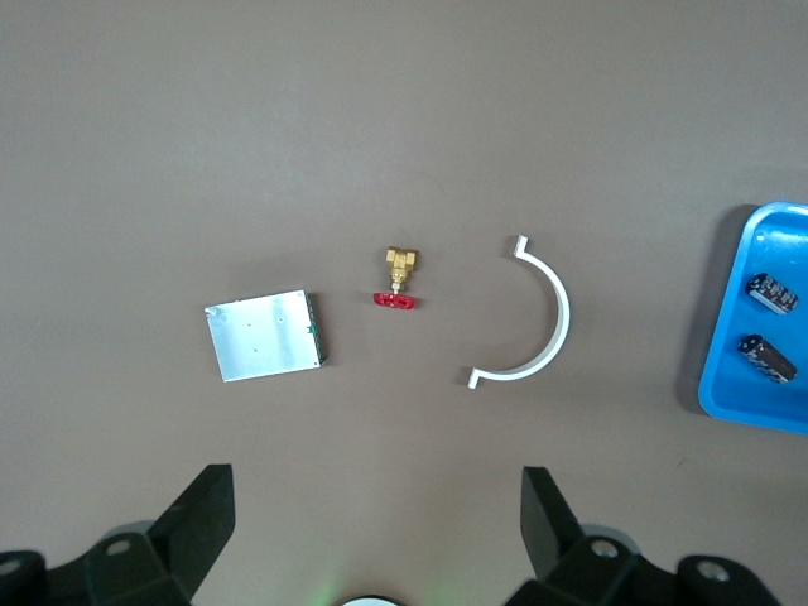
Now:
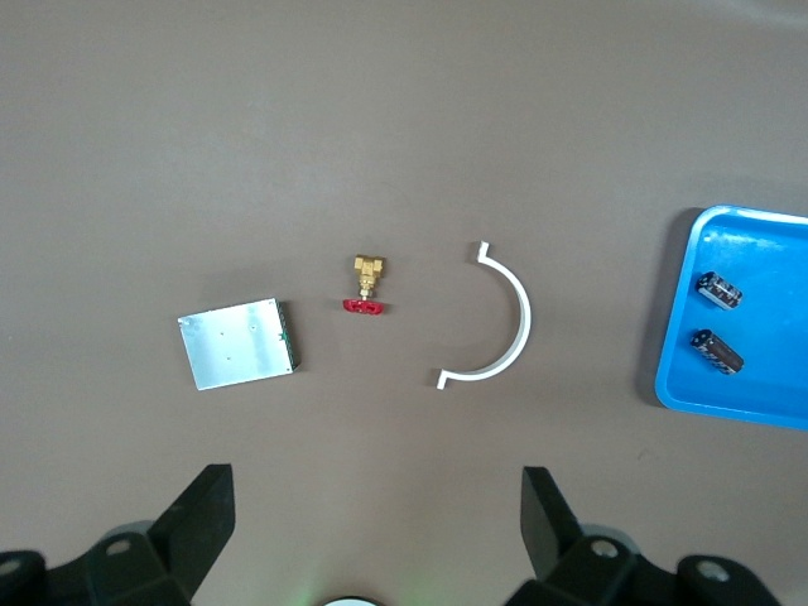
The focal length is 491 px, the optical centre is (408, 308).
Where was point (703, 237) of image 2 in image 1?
[756, 236]
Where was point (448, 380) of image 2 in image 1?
[480, 379]
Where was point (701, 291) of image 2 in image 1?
[752, 293]
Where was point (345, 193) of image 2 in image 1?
[378, 183]
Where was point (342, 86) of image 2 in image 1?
[379, 70]
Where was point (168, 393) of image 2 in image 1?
[193, 383]
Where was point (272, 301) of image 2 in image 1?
[300, 292]
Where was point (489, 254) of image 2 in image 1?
[527, 249]
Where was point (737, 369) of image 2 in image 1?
[790, 377]
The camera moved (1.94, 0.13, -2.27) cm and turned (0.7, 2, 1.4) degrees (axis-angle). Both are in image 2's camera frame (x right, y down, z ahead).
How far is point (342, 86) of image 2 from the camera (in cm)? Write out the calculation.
In image 1: (379, 70)
Lens distortion: small
Corrected for the turn = (379, 70) rotated by (-0.7, -2, -1.4) degrees = (356, 78)
Disparity in x = 356 - 342 = 14 px
Pixels from centre = 356 - 408 = -52 px
Depth = (focal length · move right - pixels from centre · move ahead) / disparity = (491 · 1.94 - (-52) · (-2.27)) / 14 = (952.54 - 118.04) / 14 = 834.5 / 14 = 59.6 cm
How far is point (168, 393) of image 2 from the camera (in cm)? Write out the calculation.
In image 1: (193, 383)
Lens distortion: small
Corrected for the turn = (193, 383) rotated by (-0.7, -2, -1.4) degrees = (174, 396)
Disparity in x = 174 - 168 = 6 px, too small to triangulate
Depth ≈ 67.2 cm
